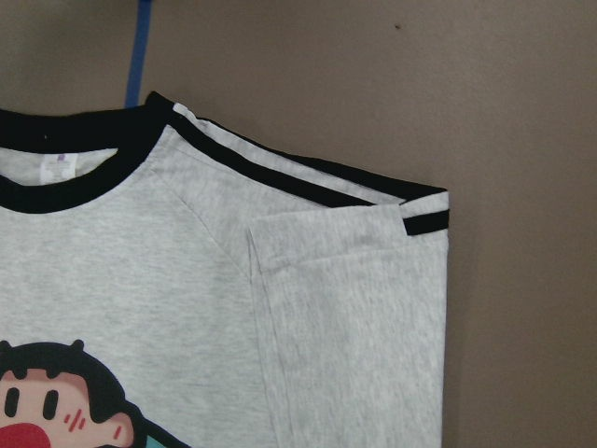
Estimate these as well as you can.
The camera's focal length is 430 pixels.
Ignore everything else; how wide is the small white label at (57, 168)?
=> 1.0 in
